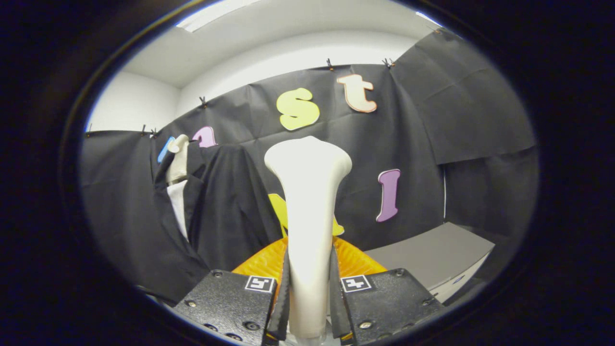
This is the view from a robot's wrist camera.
Looking at the surface at [412, 148] and the surface at [213, 78], the camera sits closer to the surface at [412, 148].
Looking at the surface at [279, 216] and the surface at [197, 182], the camera sits closer to the surface at [197, 182].
Looking at the surface at [200, 91] and the surface at [357, 209], the camera sits closer to the surface at [357, 209].
The distance between the lens and the surface at [324, 110] is sixty-seven centimetres.
The Euclidean distance from the surface at [197, 182] to the surface at [412, 148] measures eighty-five centimetres.
